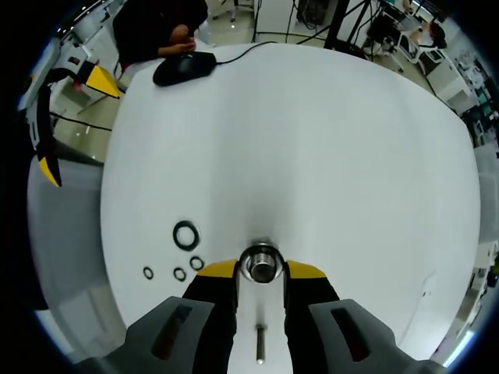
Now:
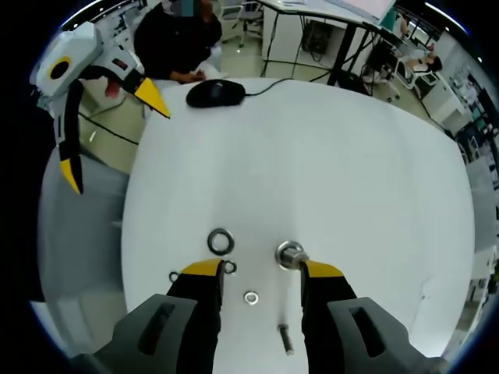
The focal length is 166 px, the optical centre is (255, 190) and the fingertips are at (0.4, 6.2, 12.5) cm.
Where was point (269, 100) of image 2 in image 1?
[244, 68]
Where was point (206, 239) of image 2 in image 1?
[172, 232]
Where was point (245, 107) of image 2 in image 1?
[215, 78]
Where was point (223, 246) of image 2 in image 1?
[188, 240]
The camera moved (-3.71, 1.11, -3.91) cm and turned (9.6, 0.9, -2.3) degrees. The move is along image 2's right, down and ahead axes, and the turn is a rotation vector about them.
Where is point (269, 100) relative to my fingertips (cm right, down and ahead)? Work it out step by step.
Same point in image 1: (244, 68)
Lens distortion: too large to triangulate
Depth ≈ 26.6 cm
Right of the camera ≈ 2.5 cm
Down from the camera ≈ -16.1 cm
Offset = (right, down, depth) − fingertips = (2.5, -16.1, 26.6) − (0.4, 6.2, 12.5) = (2.1, -22.3, 14.1) cm
Between the fingers? no
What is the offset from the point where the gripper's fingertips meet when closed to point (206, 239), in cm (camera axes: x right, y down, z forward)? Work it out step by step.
Same point in image 1: (172, 232)
Lens distortion: too large to triangulate
Depth ≈ 20.0 cm
Right of the camera ≈ -6.4 cm
Down from the camera ≈ 6.3 cm
Offset = (right, down, depth) − fingertips = (-6.4, 6.3, 20.0) − (0.4, 6.2, 12.5) = (-6.8, 0.1, 7.5) cm
Between the fingers? no
